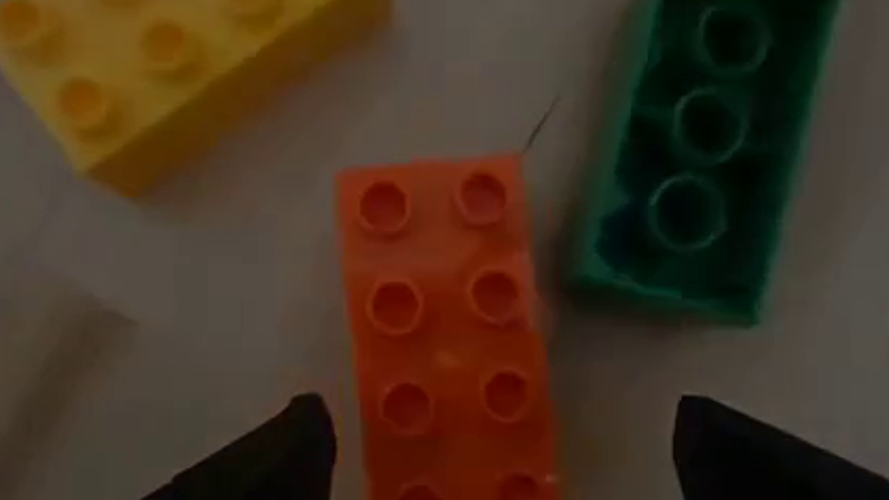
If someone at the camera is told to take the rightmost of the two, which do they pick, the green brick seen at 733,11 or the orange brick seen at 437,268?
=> The green brick
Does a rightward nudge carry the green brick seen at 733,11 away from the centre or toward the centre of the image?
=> Away from the centre
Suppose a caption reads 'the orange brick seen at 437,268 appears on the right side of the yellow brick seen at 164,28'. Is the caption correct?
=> Yes
